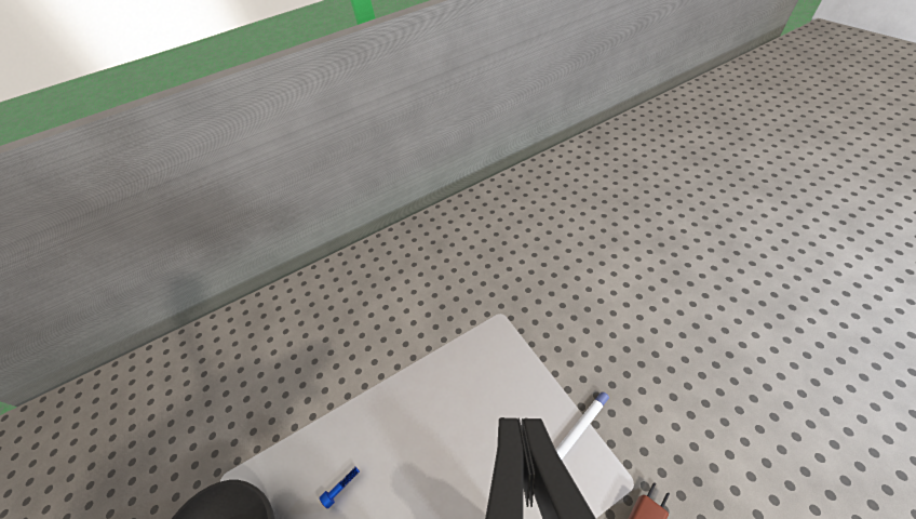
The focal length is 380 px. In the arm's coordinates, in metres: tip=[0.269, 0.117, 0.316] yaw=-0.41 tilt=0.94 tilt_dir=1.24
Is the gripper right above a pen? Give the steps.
Pen: pixel (581, 424)
Going straight down, the gripper lands at: (516, 503)
Gap right in the picture ≈ 0.073 m
Gap up in the picture ≈ 0.070 m
Picture right, in the arm's axes = (cos(yaw), sin(yaw)) = (cos(-0.41), sin(-0.41)) = (0.917, -0.399)
Picture up, in the arm's axes = (-sin(yaw), cos(yaw)) = (0.399, 0.917)
Move = gap right × picture right + gap up × picture up = 0.073 × (0.917, -0.399) + 0.070 × (0.399, 0.917) = (0.095, 0.035) m
New position = tip + move = (0.269, 0.117) + (0.095, 0.035) = (0.364, 0.152) m
Length of the move = √(0.095² + 0.035²) = 0.101 m
Lined up (within 0.02 m)? 0.101 ≥ 0.02, so no
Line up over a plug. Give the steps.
Plug: pixel (649, 507)
Going straight down, the gripper lands at: (516, 503)
Gap right in the picture ≈ 0.120 m
Gap up in the picture ≈ -0.005 m
Picture right, in the arm's axes = (cos(yaw), sin(yaw)) = (cos(-0.41), sin(-0.41)) = (0.917, -0.399)
Picture up, in the arm's axes = (-sin(yaw), cos(yaw)) = (0.399, 0.917)
Move = gap right × picture right + gap up × picture up = 0.120 × (0.917, -0.399) + (-0.005) × (0.399, 0.917) = (0.108, -0.052) m
New position = tip + move = (0.269, 0.117) + (0.108, -0.052) = (0.377, 0.065) m
Length of the move = √(0.108² + (-0.052)²) = 0.120 m
Already lined up (within 0.02 m)? 0.120 ≥ 0.02, so no
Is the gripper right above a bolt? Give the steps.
Bolt: pixel (329, 495)
Going straight down, the gripper lands at: (516, 503)
Gap right in the picture ≈ -0.189 m
Gap up in the picture ≈ 0.003 m
Picture right, in the arm's axes = (cos(yaw), sin(yaw)) = (cos(-0.41), sin(-0.41)) = (0.917, -0.399)
Picture up, in the arm's axes = (-sin(yaw), cos(yaw)) = (0.399, 0.917)
Move = gap right × picture right + gap up × picture up = -0.189 × (0.917, -0.399) + 0.003 × (0.399, 0.917) = (-0.172, 0.078) m
New position = tip + move = (0.269, 0.117) + (-0.172, 0.078) = (0.097, 0.195) m
Length of the move = √((-0.172)² + 0.078²) = 0.189 m
Lined up (within 0.02 m)? 0.189 ≥ 0.02, so no
